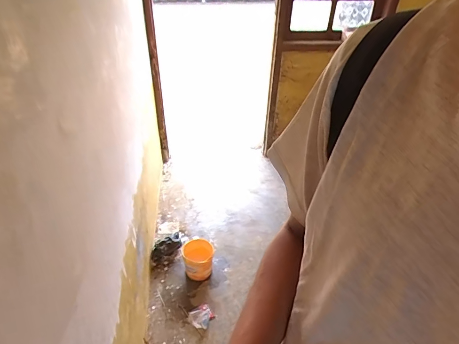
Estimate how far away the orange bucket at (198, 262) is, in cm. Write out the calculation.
Edge pixels: (198, 238), (198, 281)
Physical size ~ 22.3 cm
Size in pixels = 281 - 238 = 43 px
Focal length ~ 320 px
Depth = focal length * physical size / size in pixels = 320 * 22.3 / 43 = 166.0 cm
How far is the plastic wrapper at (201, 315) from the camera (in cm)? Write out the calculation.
Edge pixels: (191, 324), (212, 311)
Physical size ~ 11.3 cm
Size in pixels = sqrt((212 - 191)**2 + (324 - 311)**2) = 25 px
Depth = focal length * physical size / size in pixels = 320 * 11.3 / 25 = 144.6 cm
